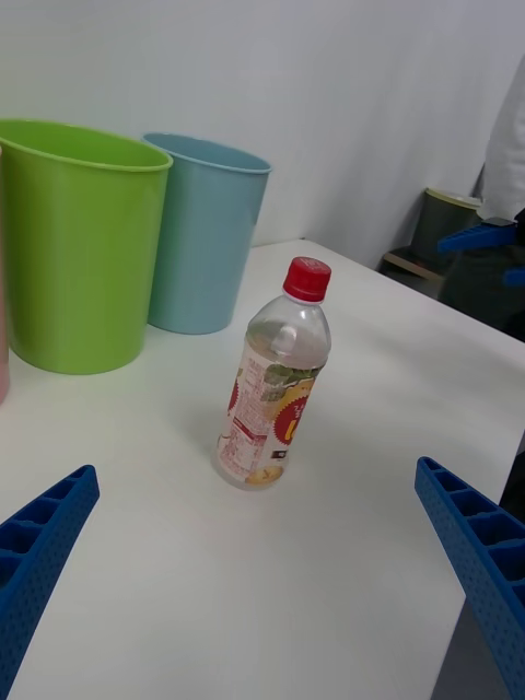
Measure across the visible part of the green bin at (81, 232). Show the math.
True span ≈ 26.4 cm
Edges: (49, 370), (87, 129)
Span in the image = √((87 - 49)² + (370 - 129)²) = 244 px
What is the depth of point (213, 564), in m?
0.321
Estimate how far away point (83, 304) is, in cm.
41.8
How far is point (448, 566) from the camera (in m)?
0.362
